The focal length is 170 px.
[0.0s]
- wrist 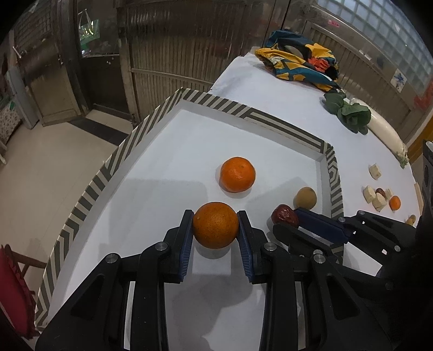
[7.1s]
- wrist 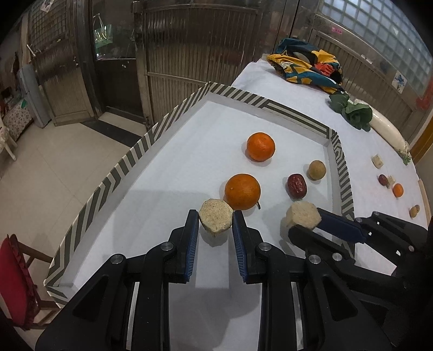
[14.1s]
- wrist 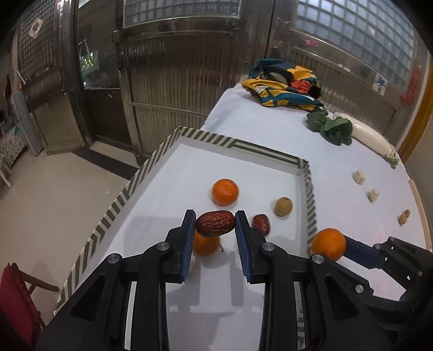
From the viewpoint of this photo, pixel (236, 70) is 61.0 cm away.
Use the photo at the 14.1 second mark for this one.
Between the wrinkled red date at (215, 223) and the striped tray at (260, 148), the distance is 18.0 cm.
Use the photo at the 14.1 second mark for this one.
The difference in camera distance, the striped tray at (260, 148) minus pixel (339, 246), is 16.0 cm.
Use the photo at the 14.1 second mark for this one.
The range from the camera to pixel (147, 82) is 78.0 cm.
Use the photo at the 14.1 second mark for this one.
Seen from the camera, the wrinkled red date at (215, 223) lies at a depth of 11.0 cm.
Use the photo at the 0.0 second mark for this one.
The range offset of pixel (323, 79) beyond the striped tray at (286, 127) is 15.3 cm.
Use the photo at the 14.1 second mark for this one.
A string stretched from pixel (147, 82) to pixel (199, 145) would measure 77.1 cm.
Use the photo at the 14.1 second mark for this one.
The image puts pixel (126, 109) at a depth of 95.1 cm.
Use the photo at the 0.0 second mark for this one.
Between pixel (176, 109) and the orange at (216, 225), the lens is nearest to the orange at (216, 225).
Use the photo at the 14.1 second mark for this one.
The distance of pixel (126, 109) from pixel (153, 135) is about 27.6 cm.
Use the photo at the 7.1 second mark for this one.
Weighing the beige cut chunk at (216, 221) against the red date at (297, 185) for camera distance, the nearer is the beige cut chunk.
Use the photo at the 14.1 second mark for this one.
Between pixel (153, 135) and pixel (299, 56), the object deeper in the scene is pixel (153, 135).
